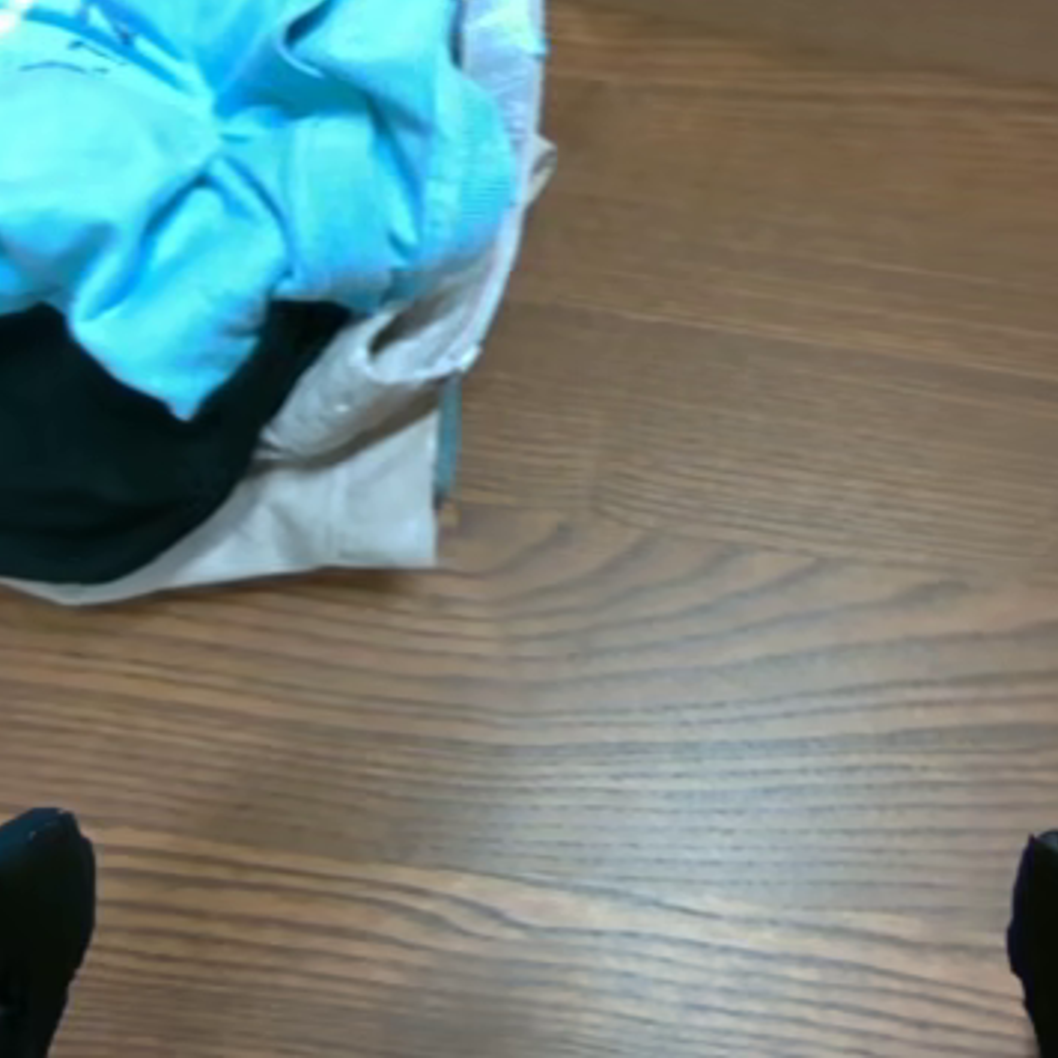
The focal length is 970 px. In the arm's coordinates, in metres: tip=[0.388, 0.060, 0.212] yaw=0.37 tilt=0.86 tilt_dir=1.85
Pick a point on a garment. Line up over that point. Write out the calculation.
Garment: at (254, 138)
Going straight down, the gripper lands at: (481, 911)
Offset right in the image: about -0.067 m
Offset up in the image: about 0.177 m
Image right, in the arm's axes = (cos(yaw), sin(yaw)) = (cos(0.37), sin(0.37)) = (0.932, 0.362)
Image up, in the arm's axes = (-sin(yaw), cos(yaw)) = (-0.362, 0.932)
Move = offset right * image right + offset up * image up = -0.067 * (0.932, 0.362) + 0.177 * (-0.362, 0.932) = (-0.127, 0.141) m
Goal = tip + move = (0.388, 0.060) + (-0.127, 0.141) = (0.261, 0.201) m
Length of the move = sqrt((-0.127)^2 + 0.141^2) = 0.190 m
Lined up already (within 0.02 m)? 0.190 >= 0.02, so no
